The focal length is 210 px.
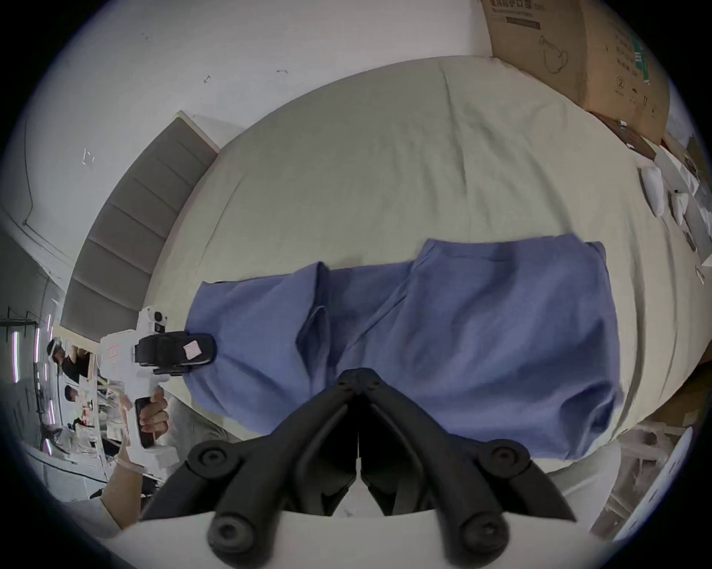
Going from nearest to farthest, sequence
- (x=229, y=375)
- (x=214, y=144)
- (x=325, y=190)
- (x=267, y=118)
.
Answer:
(x=229, y=375) → (x=325, y=190) → (x=267, y=118) → (x=214, y=144)

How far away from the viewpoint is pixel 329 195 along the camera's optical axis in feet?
0.903

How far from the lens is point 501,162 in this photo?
19.2 centimetres

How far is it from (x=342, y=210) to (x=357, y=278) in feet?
0.329

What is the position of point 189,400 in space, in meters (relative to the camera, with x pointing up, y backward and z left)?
(-0.203, -0.258, 0.293)

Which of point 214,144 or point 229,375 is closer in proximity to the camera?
point 229,375

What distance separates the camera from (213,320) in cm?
24.5

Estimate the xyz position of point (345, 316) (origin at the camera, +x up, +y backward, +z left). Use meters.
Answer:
(-0.029, -0.195, 0.010)

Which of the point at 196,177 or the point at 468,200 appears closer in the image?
the point at 468,200

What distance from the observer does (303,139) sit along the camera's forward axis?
40.1 centimetres

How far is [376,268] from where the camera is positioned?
0.203 metres

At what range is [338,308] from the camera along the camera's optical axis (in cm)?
20.0

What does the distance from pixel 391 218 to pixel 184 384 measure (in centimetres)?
44.4

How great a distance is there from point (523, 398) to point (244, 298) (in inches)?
11.94

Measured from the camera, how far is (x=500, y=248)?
163mm

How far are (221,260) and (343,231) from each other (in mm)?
244

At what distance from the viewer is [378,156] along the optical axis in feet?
0.894

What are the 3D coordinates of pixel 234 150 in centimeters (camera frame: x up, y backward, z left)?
(56.0, -66.7, 50.4)

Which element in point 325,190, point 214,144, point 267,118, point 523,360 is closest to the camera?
point 523,360

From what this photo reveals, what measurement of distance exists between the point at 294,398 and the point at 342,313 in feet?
0.306

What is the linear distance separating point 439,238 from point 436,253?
1.8 centimetres

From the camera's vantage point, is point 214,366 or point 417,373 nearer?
point 417,373

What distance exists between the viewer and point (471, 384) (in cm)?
13.6
